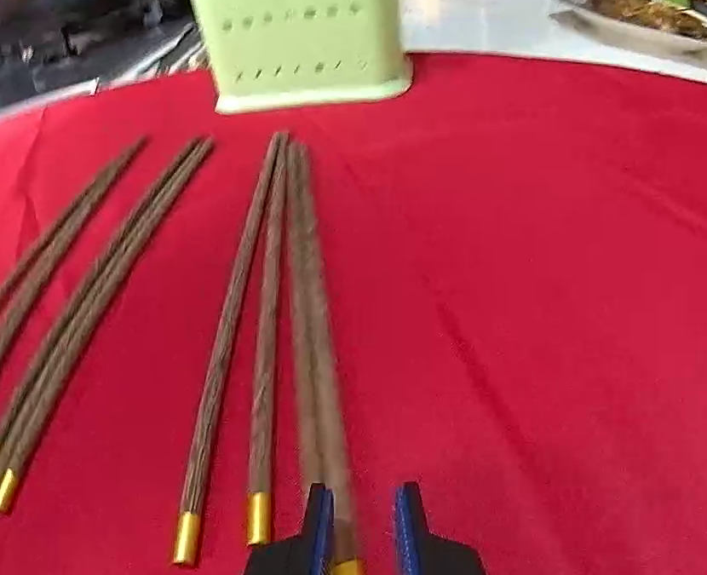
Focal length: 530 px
Input: camera-to-surface at (37, 138) minus camera-to-surface at (436, 107)?
A. 3.7 inches B. 2.3 inches
Output: A
Input: how far between the surface at (383, 490) and the surface at (436, 107)
A. 17.7 inches B. 31.0 inches C. 10.2 inches
Output: C
Input: Estimate the true distance between the surface at (37, 138) and the surface at (560, 272).
A. 64.1 inches B. 18.3 inches C. 27.8 inches D. 42.2 inches
Output: B
